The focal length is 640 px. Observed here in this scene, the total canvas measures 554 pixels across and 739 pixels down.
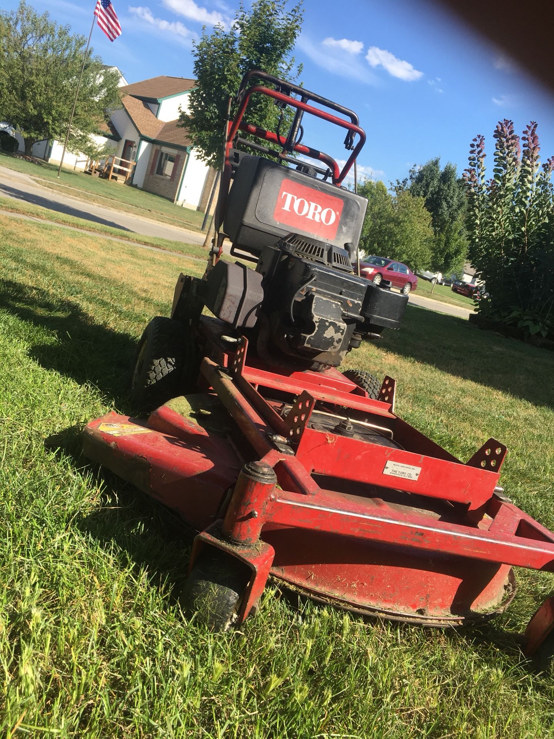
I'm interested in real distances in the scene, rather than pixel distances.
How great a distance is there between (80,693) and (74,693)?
0.03 m

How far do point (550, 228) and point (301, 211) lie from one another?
1275cm

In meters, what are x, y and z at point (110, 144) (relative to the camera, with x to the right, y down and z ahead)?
(-11.30, -15.27, 43.38)

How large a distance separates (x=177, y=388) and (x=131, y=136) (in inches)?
1691

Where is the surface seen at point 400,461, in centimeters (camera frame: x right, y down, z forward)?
(55, 41, 285)

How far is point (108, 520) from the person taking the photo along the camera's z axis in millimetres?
2711

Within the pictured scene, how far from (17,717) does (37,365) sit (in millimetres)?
2899

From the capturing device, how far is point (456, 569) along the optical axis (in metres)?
2.65

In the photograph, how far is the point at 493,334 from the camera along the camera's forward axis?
1619 centimetres

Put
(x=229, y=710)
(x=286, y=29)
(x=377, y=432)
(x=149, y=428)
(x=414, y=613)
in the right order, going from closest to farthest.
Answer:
1. (x=229, y=710)
2. (x=414, y=613)
3. (x=149, y=428)
4. (x=377, y=432)
5. (x=286, y=29)

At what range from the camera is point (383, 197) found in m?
38.4

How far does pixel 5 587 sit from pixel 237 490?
0.80 meters

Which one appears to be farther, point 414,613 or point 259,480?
point 414,613

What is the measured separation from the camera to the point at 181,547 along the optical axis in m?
2.78

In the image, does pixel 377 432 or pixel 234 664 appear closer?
pixel 234 664

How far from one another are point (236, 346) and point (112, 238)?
35.5ft

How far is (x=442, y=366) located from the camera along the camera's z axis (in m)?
9.94

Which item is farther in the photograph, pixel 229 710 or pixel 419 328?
pixel 419 328

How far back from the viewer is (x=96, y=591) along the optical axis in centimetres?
223

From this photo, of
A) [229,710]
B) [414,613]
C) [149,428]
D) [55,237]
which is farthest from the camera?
[55,237]

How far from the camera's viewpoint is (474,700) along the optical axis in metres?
2.29

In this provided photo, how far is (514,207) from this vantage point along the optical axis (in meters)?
15.9

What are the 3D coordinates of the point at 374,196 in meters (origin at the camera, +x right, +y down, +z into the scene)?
(6.44, -11.44, 42.16)
